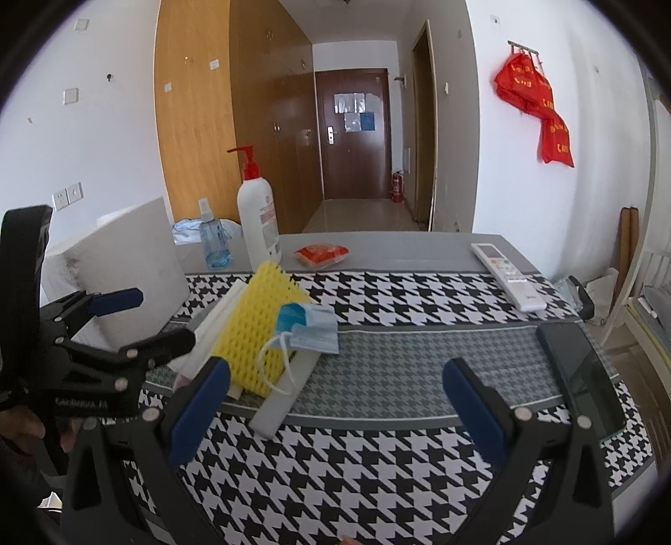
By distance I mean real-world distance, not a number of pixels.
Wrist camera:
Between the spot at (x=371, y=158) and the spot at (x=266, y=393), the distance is 3.83 m.
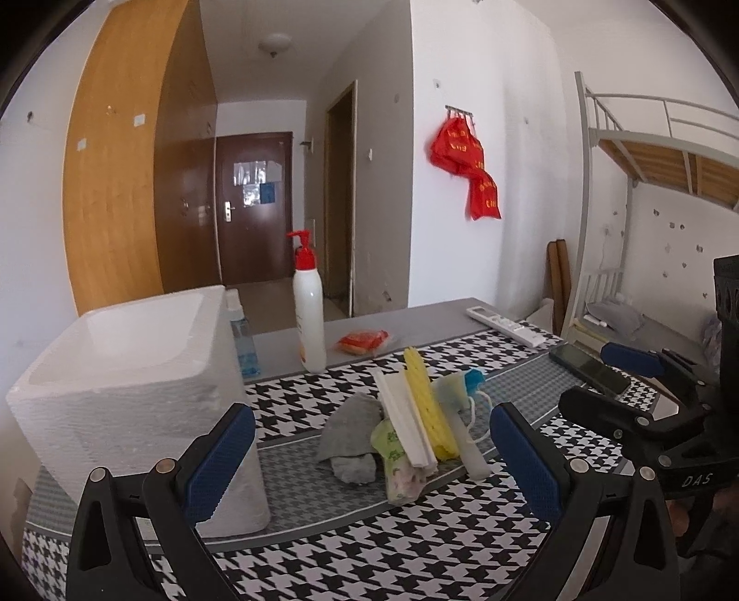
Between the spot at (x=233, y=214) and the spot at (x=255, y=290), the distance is 1.08 m.
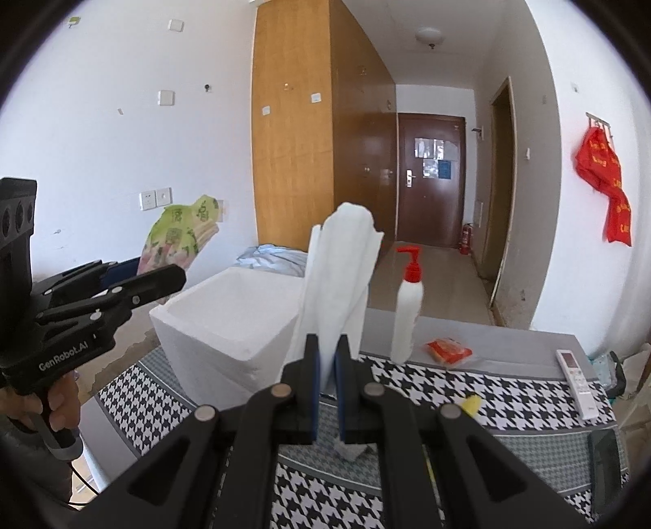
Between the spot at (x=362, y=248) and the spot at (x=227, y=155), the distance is 1.51 m.
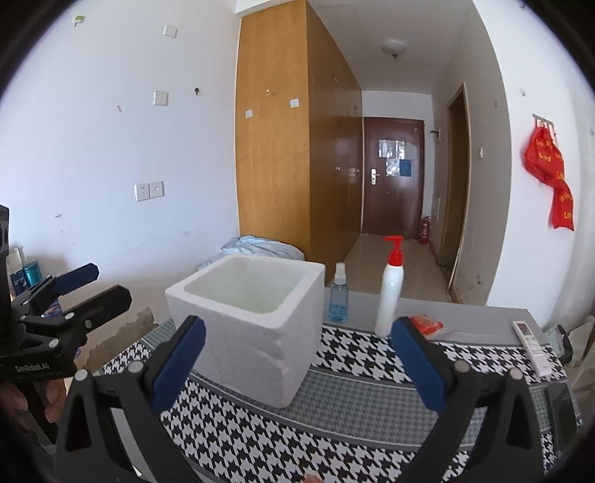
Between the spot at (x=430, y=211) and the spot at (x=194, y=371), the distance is 3.91 m.
